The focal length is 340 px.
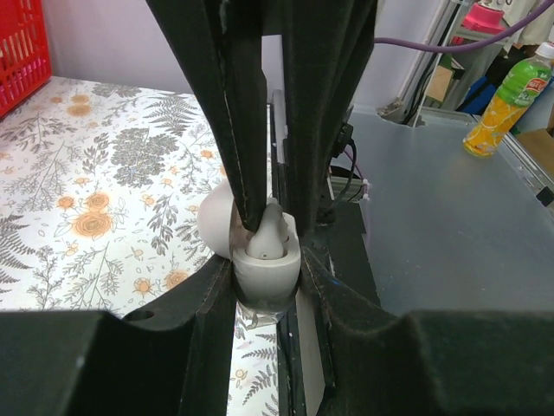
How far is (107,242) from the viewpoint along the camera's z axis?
16.37 inches

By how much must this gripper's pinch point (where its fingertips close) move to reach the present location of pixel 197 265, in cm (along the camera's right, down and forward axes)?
(-8.7, 4.8, 26.4)

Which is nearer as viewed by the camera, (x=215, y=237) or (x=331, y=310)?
(x=331, y=310)

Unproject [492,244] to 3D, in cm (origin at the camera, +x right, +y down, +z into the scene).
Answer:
(34.8, 5.3, 52.7)

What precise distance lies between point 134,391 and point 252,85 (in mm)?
91

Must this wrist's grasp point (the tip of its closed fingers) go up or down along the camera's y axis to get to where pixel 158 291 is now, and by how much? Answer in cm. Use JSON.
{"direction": "down", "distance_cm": 7.2}

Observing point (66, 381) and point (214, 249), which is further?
point (214, 249)

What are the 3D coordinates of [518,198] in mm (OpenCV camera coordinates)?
(466, -25, 628)

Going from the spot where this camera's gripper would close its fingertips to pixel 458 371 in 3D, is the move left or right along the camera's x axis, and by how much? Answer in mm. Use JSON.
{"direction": "right", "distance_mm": 18}

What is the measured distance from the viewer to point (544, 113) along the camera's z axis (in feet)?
6.501

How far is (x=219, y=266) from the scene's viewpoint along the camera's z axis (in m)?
0.115

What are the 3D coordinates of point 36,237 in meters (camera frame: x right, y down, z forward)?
(-0.281, 0.031, 0.404)

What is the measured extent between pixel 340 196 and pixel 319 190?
1.238 feet

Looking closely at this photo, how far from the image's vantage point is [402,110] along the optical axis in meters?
0.757

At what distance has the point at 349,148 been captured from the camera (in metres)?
0.648

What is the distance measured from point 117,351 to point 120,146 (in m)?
0.569

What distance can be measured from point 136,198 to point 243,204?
407 millimetres

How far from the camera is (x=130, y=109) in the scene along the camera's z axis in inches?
24.66

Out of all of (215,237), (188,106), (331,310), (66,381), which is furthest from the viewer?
(188,106)

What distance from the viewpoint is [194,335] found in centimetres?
6.1

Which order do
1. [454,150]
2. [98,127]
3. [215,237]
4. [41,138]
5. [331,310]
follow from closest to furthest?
[331,310]
[215,237]
[41,138]
[98,127]
[454,150]

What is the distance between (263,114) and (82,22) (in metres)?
0.706

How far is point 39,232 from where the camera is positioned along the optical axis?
40.9 centimetres

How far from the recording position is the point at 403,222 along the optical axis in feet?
1.748

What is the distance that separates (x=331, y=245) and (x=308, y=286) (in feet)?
1.252

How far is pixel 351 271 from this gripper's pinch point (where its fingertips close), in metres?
0.320

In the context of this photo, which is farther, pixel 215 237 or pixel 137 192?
pixel 137 192
